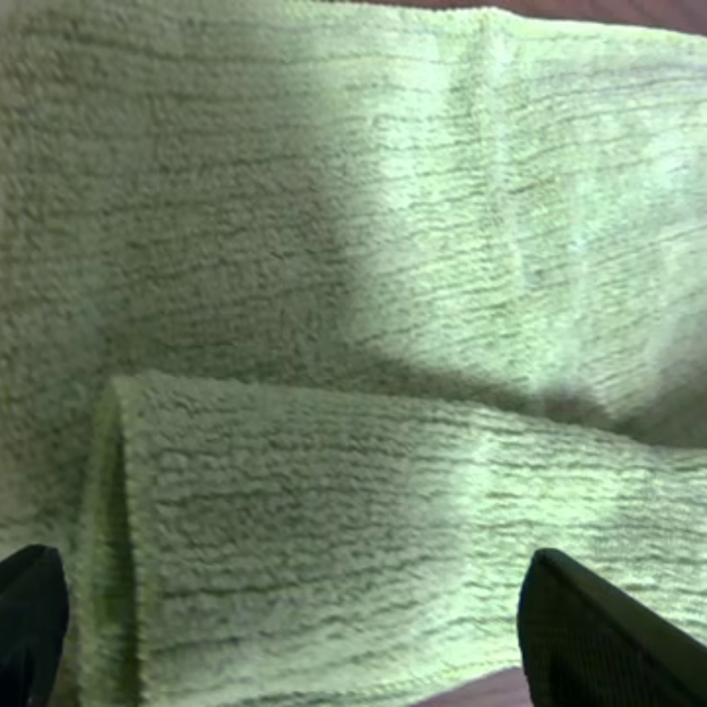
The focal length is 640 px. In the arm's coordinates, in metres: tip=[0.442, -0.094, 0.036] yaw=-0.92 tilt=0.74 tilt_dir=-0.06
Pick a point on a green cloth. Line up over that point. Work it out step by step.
Green cloth: pixel (342, 205)
Going straight down, the gripper lands at: (247, 564)
Error right in the picture ~ 0.043 m
Error up in the picture ~ 0.076 m
Picture right, in the arm's axes = (cos(yaw), sin(yaw)) = (cos(-0.92), sin(-0.92)) = (0.606, -0.796)
Picture up, in the arm's axes = (-sin(yaw), cos(yaw)) = (0.796, 0.606)
Move = error right * picture right + error up * picture up = 0.043 * (0.606, -0.796) + 0.076 * (0.796, 0.606) = (0.087, 0.012) m
Goal = tip + move = (0.442, -0.094) + (0.087, 0.012) = (0.529, -0.082) m
Length of the move = sqrt(0.087**2 + 0.012**2) = 0.088 m
Lined up already (within 0.02 m)? 0.088 >= 0.02, so no
